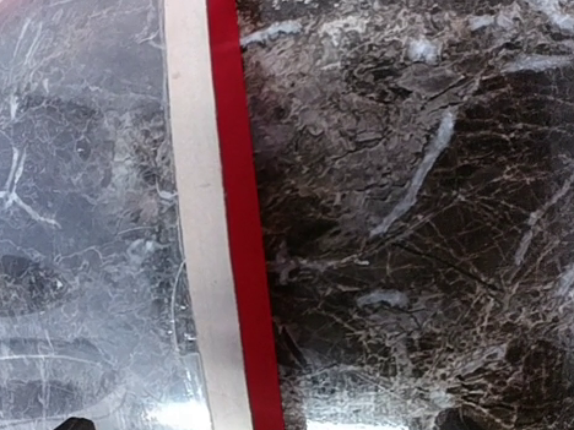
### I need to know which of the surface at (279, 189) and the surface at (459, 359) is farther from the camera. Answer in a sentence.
The surface at (279, 189) is the farther one.

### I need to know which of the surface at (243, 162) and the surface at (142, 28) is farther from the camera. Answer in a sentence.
The surface at (142, 28) is the farther one.

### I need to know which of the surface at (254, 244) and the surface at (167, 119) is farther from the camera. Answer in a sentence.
The surface at (167, 119) is the farther one.

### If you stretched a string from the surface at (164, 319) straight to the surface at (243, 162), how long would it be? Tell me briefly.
Around 6.6 cm, point to point.

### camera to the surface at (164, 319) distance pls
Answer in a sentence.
The camera is 14.5 cm from the surface at (164, 319).

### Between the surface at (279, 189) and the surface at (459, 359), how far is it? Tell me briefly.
About 7.3 cm.

